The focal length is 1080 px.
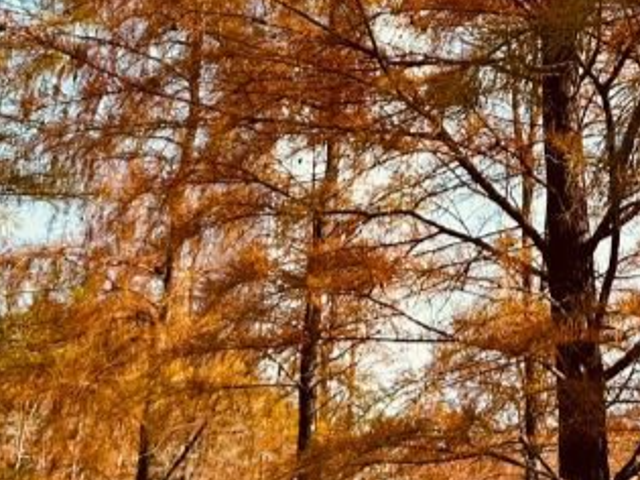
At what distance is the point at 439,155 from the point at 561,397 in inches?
45.4

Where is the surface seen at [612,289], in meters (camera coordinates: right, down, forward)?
(1.33, 0.23, 4.82)

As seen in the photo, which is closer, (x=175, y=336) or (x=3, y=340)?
(x=3, y=340)

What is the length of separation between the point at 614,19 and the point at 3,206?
286 centimetres

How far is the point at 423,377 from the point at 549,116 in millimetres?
1425

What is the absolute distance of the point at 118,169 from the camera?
6.43 metres

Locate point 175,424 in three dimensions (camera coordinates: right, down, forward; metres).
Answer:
(-0.87, 1.12, 6.73)

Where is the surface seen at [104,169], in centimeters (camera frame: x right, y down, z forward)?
(-110, -36, 582)

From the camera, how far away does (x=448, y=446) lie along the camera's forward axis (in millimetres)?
4304

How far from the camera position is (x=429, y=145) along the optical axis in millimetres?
4530

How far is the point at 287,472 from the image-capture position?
14.7ft

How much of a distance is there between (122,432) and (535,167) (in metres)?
5.57

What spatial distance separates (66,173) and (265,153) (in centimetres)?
81

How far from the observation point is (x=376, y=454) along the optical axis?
4.37 m

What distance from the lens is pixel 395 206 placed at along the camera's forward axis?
192 inches

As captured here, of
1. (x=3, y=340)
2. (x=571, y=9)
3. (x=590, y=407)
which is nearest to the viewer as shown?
(x=571, y=9)

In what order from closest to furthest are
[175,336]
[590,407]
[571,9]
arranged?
[571,9] → [590,407] → [175,336]

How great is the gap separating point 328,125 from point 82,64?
1.15 m

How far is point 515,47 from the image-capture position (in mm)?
3359

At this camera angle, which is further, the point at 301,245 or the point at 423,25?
the point at 301,245

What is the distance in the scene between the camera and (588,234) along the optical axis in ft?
16.1

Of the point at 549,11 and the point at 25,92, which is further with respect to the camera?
the point at 25,92

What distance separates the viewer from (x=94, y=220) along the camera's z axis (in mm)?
9072
